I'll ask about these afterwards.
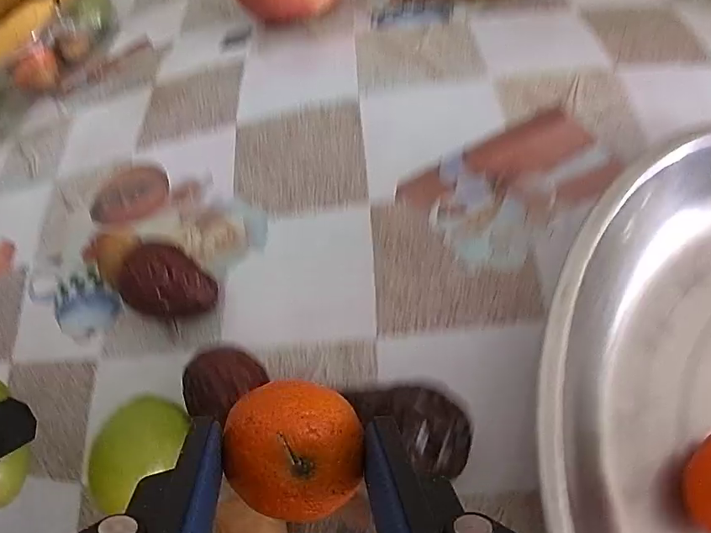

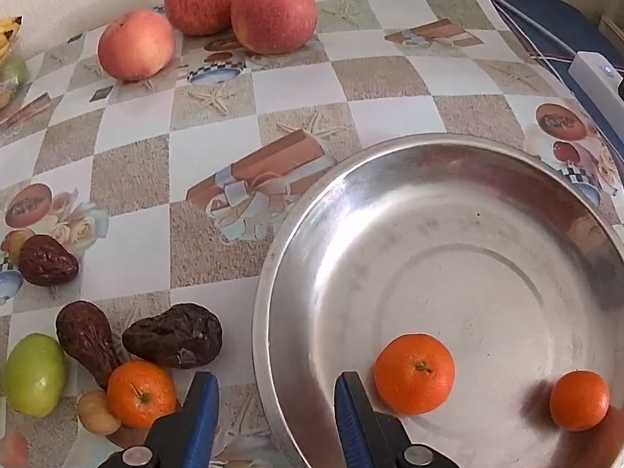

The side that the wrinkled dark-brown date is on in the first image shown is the left.
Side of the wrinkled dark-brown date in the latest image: left.
